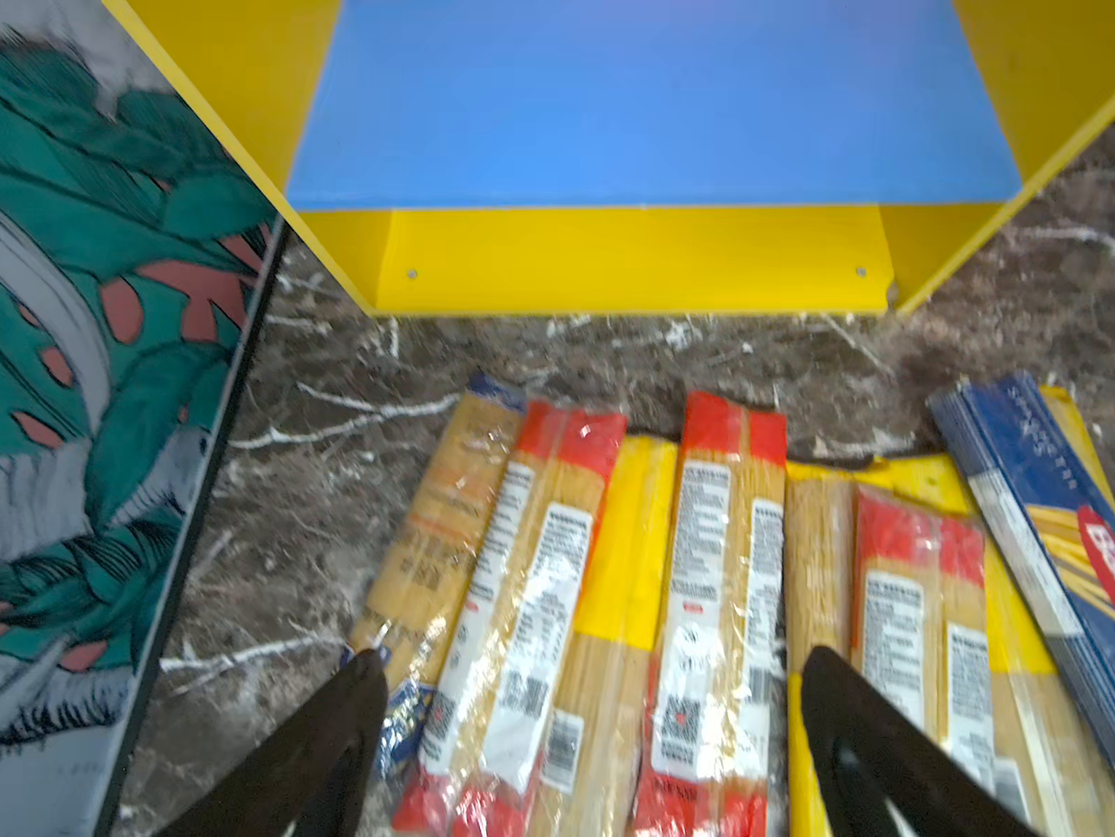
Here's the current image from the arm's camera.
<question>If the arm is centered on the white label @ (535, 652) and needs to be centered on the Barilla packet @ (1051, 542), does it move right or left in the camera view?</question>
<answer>right</answer>
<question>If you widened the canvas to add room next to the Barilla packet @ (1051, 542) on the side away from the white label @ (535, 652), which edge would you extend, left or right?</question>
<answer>right</answer>
